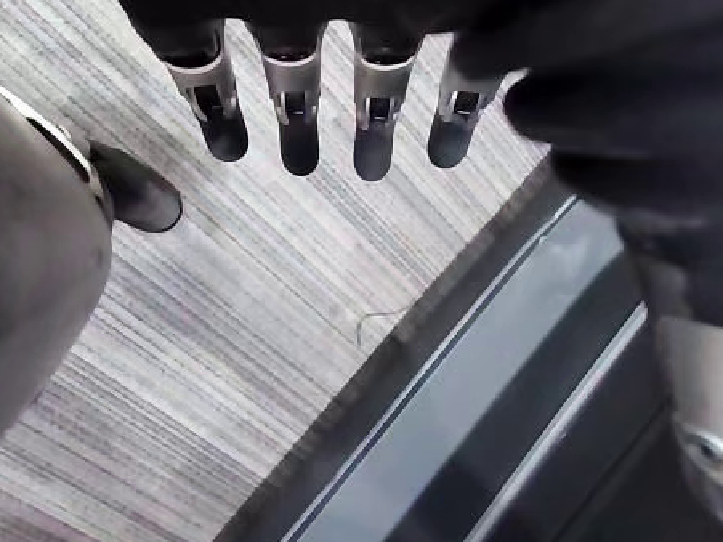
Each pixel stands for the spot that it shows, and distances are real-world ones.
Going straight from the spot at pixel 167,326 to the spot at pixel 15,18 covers 335 millimeters.
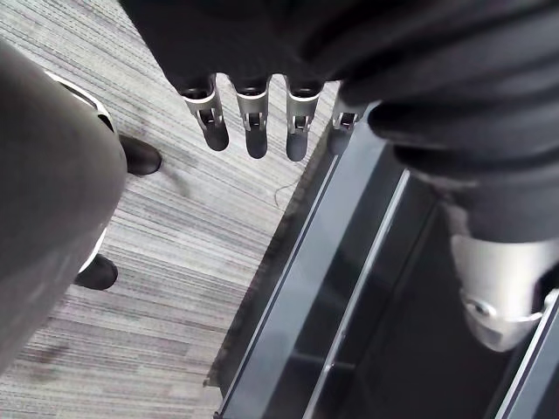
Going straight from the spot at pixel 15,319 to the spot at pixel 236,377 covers 507 millimeters.
